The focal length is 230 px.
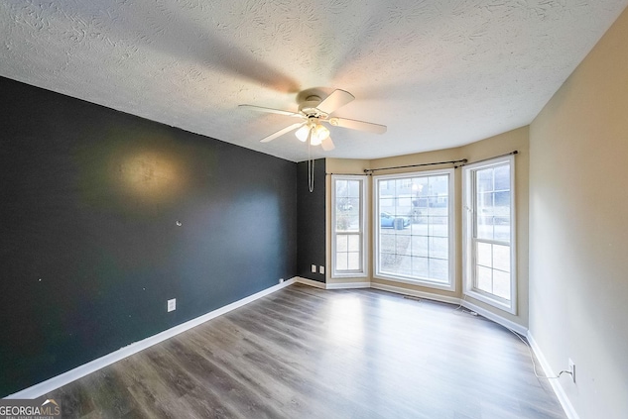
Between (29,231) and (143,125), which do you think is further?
(143,125)

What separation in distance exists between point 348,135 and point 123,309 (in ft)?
9.58

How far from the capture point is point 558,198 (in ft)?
5.71

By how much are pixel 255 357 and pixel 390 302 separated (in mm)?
2058

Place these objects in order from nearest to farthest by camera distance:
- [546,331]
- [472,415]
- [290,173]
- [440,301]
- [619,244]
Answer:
[619,244] → [472,415] → [546,331] → [440,301] → [290,173]

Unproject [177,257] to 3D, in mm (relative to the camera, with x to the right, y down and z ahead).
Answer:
(-1528, 530, 2570)

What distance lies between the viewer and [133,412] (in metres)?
1.56

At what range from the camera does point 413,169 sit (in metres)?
3.63

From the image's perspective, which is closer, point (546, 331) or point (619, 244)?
point (619, 244)

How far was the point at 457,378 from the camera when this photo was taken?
6.03ft

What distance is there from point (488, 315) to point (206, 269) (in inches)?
140

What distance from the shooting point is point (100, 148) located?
2.02m

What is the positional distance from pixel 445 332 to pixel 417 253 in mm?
1354

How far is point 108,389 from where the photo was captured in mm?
1753

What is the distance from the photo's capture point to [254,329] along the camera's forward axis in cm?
263

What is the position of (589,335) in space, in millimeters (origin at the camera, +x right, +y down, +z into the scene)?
(1600, 730, 1321)

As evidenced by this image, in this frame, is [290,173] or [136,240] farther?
[290,173]

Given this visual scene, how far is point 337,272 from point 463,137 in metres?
2.77

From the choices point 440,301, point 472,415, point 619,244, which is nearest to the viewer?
point 619,244

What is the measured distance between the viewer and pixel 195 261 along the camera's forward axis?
2.75 metres

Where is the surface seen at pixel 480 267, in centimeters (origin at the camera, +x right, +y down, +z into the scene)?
(225, 79, 308)

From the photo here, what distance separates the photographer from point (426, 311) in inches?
120

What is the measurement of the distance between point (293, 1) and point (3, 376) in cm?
289
